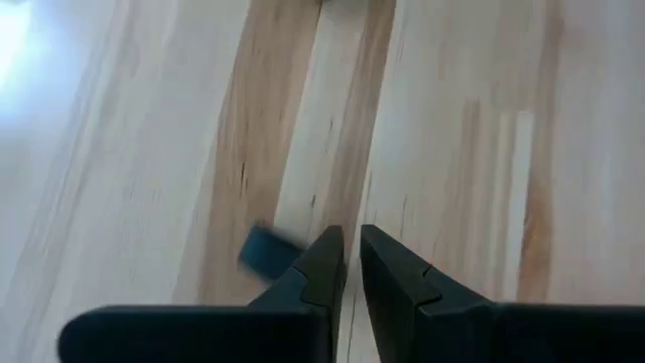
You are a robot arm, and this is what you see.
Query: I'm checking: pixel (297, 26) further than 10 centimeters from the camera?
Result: yes
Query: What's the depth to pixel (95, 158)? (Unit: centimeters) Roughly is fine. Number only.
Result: 18
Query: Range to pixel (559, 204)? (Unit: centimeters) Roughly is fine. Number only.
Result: 17
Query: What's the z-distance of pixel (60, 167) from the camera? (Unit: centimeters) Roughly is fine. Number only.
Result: 18
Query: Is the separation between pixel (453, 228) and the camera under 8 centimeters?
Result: no
